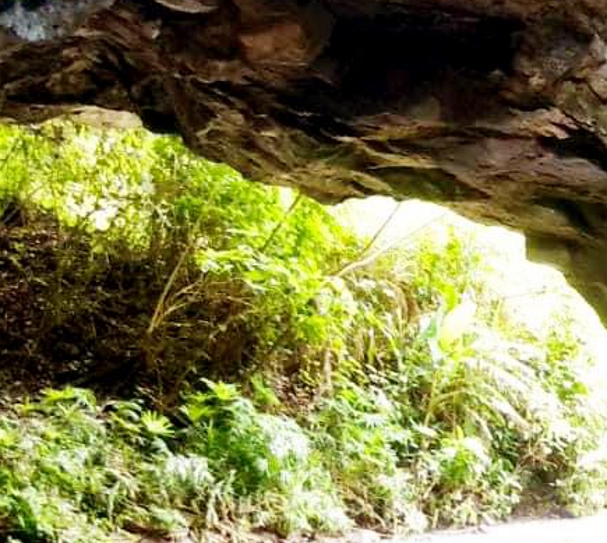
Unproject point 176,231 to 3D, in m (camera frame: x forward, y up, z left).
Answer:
(12.41, 0.37, 1.16)

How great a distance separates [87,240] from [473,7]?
22.1 ft

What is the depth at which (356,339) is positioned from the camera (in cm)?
1374

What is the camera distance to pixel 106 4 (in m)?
5.47

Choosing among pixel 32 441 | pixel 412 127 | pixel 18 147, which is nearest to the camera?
pixel 412 127

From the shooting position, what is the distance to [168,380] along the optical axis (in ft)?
40.2

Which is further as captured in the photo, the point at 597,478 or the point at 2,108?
the point at 597,478

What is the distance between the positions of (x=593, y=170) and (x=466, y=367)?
24.6 feet

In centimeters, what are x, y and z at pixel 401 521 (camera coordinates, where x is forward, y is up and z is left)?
(1262, -228, -88)

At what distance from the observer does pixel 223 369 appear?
41.3ft

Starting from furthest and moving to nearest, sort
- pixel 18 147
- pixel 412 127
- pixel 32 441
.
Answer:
pixel 18 147, pixel 32 441, pixel 412 127

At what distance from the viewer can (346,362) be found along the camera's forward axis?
13.6 meters

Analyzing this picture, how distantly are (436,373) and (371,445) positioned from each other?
1502 millimetres

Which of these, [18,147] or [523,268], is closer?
[18,147]

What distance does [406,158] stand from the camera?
291 inches

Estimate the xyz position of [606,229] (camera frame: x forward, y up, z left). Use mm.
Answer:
(7377, 226, -1607)

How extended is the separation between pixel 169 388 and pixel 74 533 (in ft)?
9.09

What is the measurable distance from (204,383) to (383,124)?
5540mm

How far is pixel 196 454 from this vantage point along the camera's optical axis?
11332 millimetres

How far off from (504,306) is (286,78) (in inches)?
342

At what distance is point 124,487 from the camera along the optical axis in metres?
10.5

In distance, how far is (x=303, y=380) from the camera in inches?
520

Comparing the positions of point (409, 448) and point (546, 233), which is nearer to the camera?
point (546, 233)
